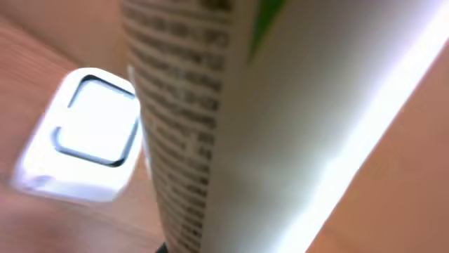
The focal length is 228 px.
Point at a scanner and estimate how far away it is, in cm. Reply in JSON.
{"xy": [88, 137], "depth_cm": 22.2}
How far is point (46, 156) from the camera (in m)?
0.20
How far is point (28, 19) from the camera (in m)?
0.29
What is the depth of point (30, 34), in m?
0.30
